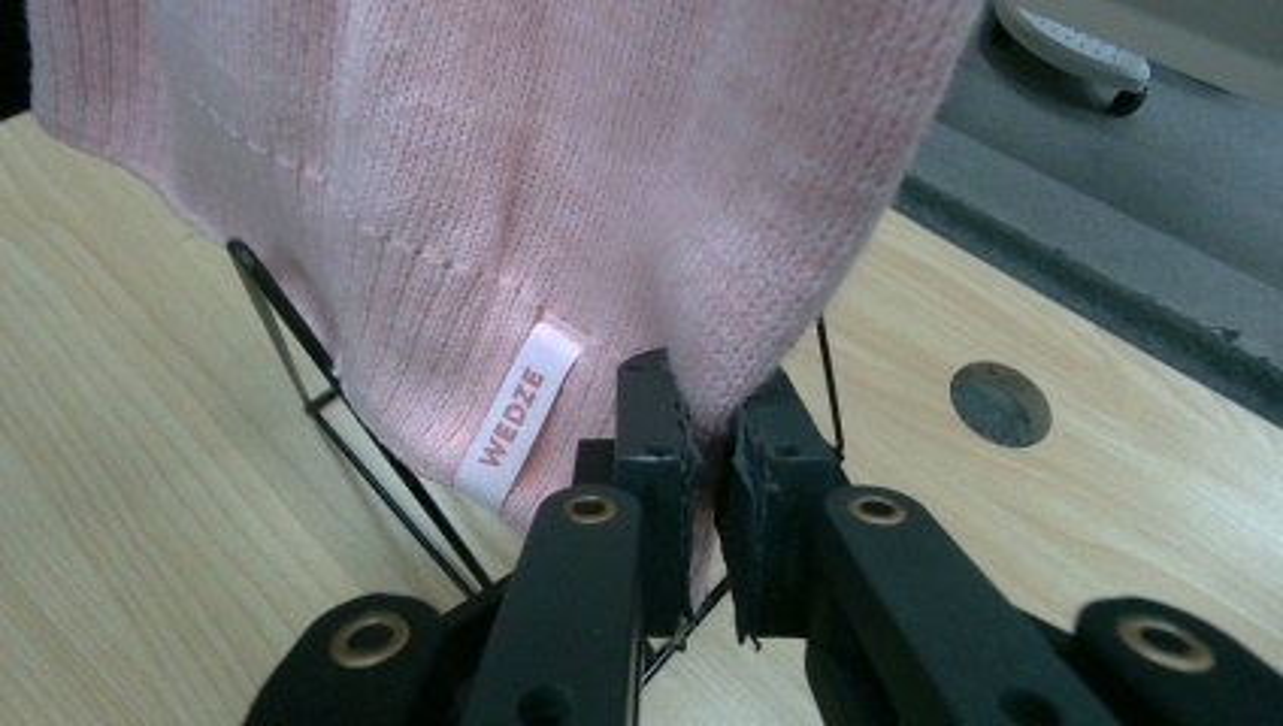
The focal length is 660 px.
1. How far away from the viewer does the cloth seen at (270, 101) sit? Reply in plain English.
The camera is 0.112 meters from the cloth seen at (270, 101).
2. How far does the camera sit from the white label seen at (491, 464)? Reply in plain English.
0.140 meters or so.
3. Tell me how wide the white label seen at (491, 464) is. Reply in plain English.
It measures about 0.011 meters.
